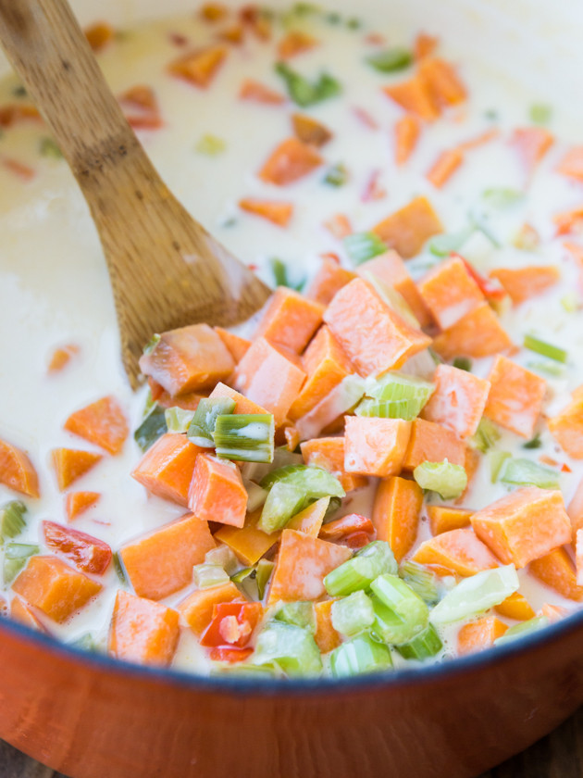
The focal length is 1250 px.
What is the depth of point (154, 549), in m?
0.235
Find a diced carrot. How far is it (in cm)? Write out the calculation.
Position in the image: (371, 330)
Edge pixels: (334, 296), (406, 359)
Size in the image = sqrt((406 - 334)^2 + (359 - 296)^2) = 96 px
Physical size ≈ 2.0 cm
Depth = focal length * physical size / size in the image = 1250 * 2.0 / 96 = 26.0 cm
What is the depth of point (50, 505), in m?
0.250
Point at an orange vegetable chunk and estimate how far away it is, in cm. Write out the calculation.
Position in the image: (524, 525)
Edge pixels: (477, 534), (567, 516)
Size in the image = sqrt((567 - 477)^2 + (534 - 516)^2) = 92 px
Physical size ≈ 1.8 cm
Depth = focal length * physical size / size in the image = 1250 * 1.8 / 92 = 24.5 cm
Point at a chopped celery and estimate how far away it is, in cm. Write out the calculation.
Position in the image: (476, 595)
Edge pixels: (429, 619), (515, 573)
Size in the image = sqrt((515 - 429)^2 + (619 - 573)^2) = 98 px
Physical size ≈ 1.8 cm
Depth = focal length * physical size / size in the image = 1250 * 1.8 / 98 = 23.0 cm
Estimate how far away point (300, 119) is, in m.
0.317
